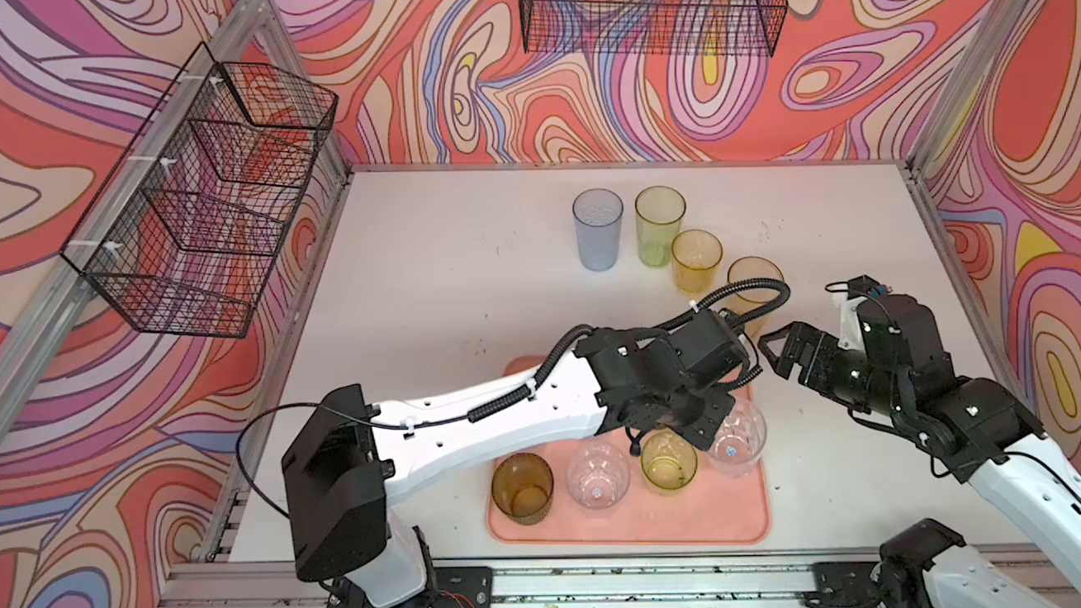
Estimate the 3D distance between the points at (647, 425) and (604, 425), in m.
0.040
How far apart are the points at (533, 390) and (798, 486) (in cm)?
54.3
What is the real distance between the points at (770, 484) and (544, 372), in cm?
50.8
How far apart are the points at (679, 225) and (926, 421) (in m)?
0.510
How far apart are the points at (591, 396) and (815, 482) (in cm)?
51.1
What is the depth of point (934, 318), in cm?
57.1
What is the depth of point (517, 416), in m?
0.470
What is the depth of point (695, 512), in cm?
82.1
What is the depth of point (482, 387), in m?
0.485
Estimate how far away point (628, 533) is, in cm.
80.6
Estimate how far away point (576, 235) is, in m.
1.024
